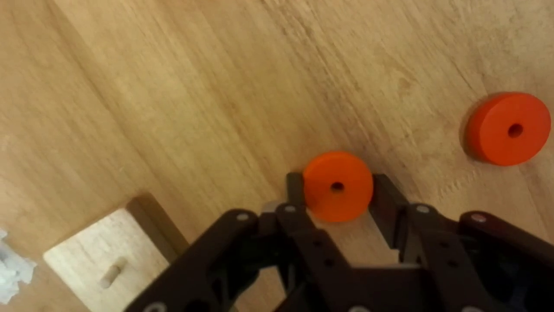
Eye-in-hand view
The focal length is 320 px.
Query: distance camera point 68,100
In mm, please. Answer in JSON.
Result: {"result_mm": 152}
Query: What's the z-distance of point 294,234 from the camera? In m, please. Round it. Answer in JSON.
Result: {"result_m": 0.10}
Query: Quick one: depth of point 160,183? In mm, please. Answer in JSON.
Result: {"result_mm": 165}
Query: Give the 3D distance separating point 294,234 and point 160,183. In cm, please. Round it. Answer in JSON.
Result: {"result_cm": 9}
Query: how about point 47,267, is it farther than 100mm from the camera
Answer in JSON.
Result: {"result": true}
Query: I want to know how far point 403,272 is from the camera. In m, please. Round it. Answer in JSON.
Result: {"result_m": 0.09}
